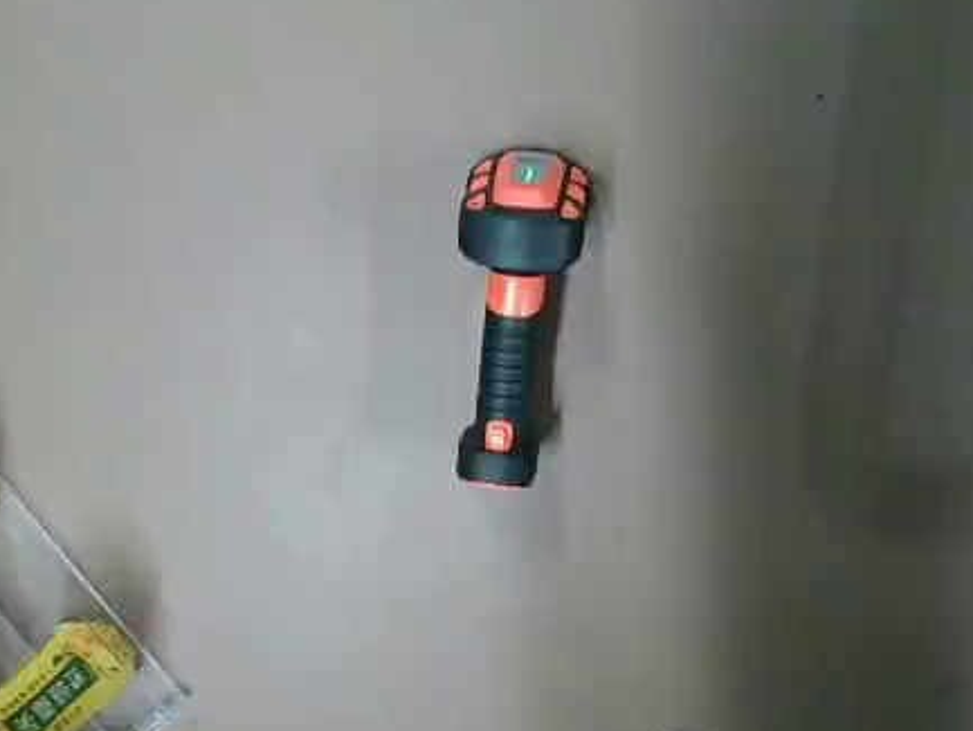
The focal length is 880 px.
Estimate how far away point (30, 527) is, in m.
0.621
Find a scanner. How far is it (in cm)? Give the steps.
Position in the image: (508, 320)
Edges: (473, 482), (535, 152)
Size in the image = √((535 − 473)² + (482 − 152)²) = 336 px
Physical size ≈ 18.7 cm
Depth = focal length × physical size ÷ size in the image = 880 × 18.7 ÷ 336 = 49.0 cm
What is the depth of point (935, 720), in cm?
59.8
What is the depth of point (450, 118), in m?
0.529
